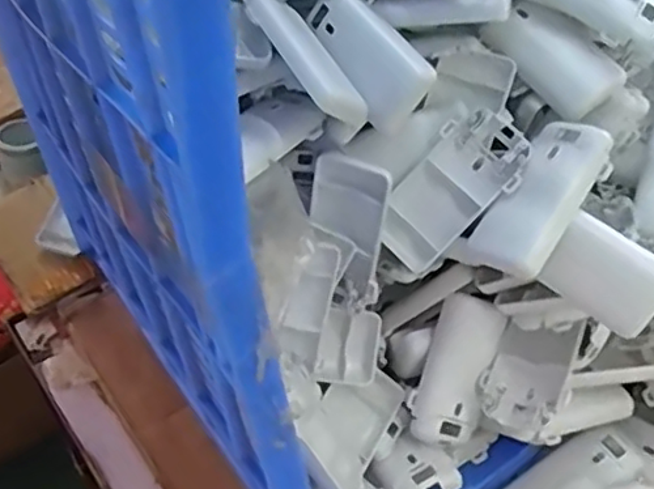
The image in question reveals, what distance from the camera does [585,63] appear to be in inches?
16.63

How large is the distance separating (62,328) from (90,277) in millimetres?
63

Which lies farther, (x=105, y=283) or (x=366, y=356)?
(x=105, y=283)

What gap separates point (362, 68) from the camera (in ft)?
1.325

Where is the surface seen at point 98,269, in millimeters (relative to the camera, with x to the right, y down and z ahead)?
(-215, 24, 679)

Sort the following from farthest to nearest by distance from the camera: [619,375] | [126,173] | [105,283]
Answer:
1. [105,283]
2. [619,375]
3. [126,173]

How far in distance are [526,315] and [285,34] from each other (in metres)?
0.217

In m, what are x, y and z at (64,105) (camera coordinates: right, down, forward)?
(-0.164, -0.087, 0.449)

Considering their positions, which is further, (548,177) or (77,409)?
(77,409)

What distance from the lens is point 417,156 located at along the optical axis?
42.6 cm

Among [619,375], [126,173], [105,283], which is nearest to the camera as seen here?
[126,173]

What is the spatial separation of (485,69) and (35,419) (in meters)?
1.027

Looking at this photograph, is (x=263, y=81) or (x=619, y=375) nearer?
(x=263, y=81)

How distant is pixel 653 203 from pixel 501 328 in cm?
11.4

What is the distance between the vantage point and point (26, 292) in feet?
2.220

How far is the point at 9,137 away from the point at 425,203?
52.8 cm

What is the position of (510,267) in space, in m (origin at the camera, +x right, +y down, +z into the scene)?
(0.097, 0.012, 0.396)

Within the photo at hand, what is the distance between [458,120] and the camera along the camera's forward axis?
418mm

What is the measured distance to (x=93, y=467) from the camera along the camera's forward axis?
0.549 m

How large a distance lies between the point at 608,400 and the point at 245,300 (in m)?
0.309

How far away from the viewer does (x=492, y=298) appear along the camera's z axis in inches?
17.94

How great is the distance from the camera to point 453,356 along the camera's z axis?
0.456m

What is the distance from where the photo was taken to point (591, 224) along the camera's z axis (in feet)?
1.291
